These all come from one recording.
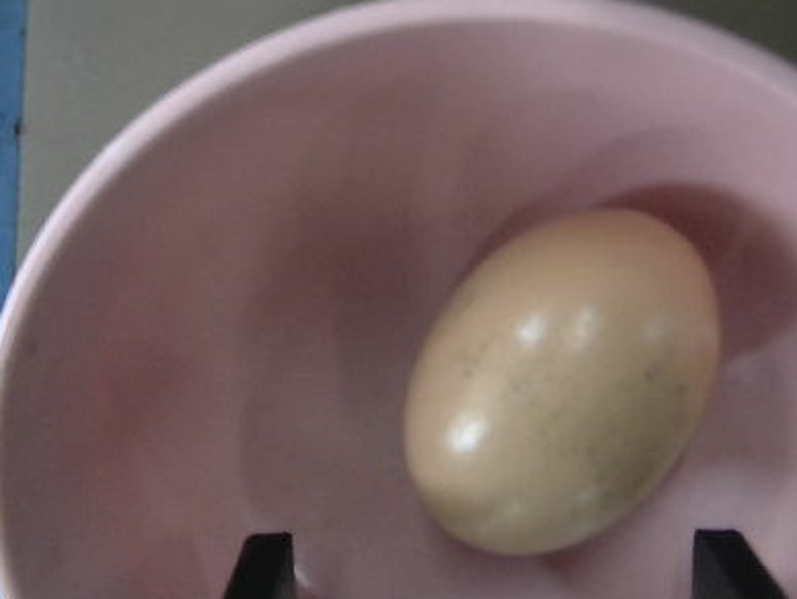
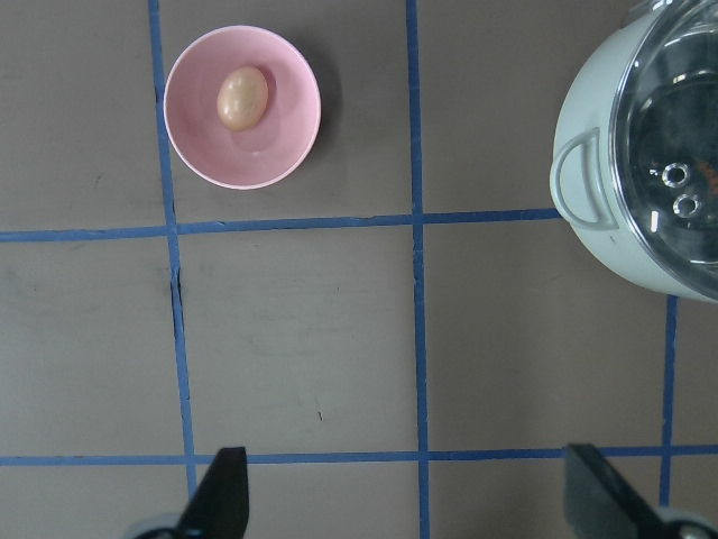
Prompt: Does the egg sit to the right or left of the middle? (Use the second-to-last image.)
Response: right

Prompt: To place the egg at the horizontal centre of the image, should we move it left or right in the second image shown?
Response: right

